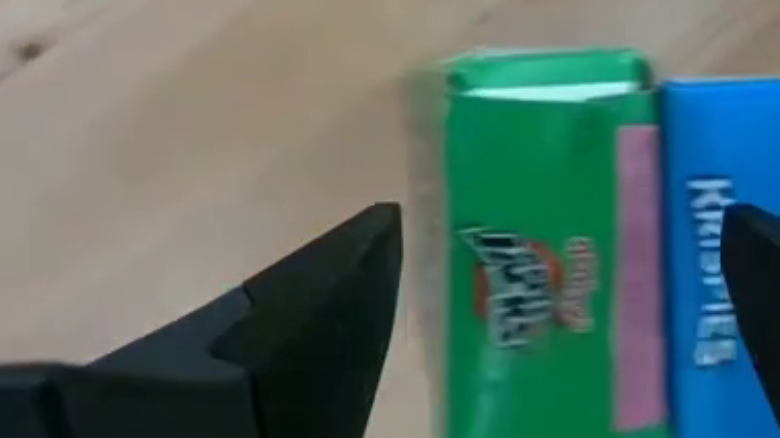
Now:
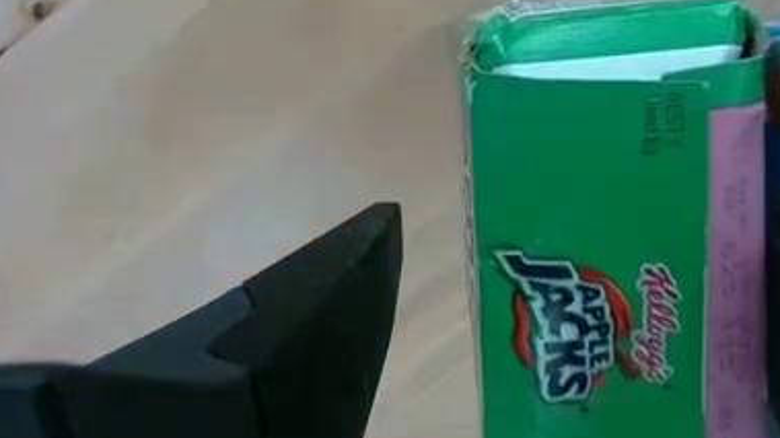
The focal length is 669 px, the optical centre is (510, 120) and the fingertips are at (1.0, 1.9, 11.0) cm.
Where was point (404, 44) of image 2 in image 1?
[363, 89]
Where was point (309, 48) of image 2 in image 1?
[278, 91]
